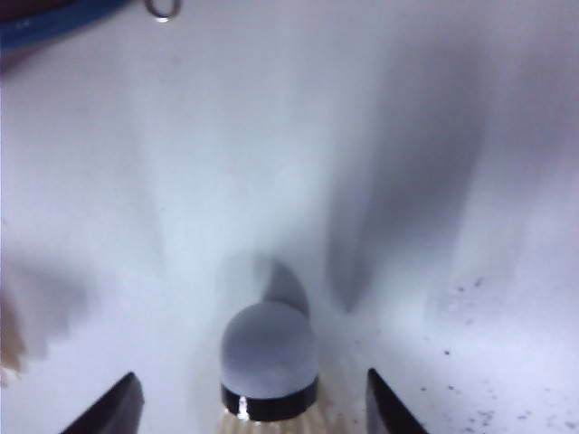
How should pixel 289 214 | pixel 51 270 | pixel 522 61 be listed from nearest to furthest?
1. pixel 522 61
2. pixel 289 214
3. pixel 51 270

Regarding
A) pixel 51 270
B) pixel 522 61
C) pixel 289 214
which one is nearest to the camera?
pixel 522 61

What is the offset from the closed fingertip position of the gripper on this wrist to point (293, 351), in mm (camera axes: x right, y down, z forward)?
(9, -3, 7)

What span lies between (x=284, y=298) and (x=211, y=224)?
0.100ft

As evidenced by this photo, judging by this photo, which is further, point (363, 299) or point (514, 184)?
point (363, 299)

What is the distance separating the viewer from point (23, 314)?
0.146 metres

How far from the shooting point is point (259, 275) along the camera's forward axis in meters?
0.119

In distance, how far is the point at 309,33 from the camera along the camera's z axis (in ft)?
0.296

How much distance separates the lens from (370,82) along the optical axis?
0.300 ft

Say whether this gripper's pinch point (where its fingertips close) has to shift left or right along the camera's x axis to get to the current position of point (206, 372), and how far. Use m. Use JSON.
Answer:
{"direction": "left", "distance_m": 0.021}

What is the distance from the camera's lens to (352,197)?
10.3 centimetres

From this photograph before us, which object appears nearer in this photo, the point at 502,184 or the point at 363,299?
the point at 502,184

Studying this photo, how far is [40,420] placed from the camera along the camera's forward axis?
17.2 cm

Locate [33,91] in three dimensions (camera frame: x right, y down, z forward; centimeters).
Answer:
(-6.9, -3.3, 10.9)

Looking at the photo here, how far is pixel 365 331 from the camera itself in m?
0.119

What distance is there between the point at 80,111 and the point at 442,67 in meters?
0.091

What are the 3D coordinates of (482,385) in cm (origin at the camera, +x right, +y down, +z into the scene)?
(5.4, 4.9, 11.9)

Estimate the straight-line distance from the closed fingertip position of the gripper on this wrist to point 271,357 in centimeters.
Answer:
0.6

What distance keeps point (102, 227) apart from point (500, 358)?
0.394 ft

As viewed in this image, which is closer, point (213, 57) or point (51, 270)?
point (213, 57)

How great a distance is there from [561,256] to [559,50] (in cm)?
4.7

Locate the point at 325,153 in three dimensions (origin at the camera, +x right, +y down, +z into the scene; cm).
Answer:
(0.7, -1.5, 10.0)

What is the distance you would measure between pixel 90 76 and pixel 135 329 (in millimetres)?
81

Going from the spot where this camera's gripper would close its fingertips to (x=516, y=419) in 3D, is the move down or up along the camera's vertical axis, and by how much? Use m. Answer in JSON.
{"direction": "down", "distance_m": 0.023}

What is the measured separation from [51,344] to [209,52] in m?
0.122

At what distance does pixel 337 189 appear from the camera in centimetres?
10.3

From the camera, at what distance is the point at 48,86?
10.8 cm
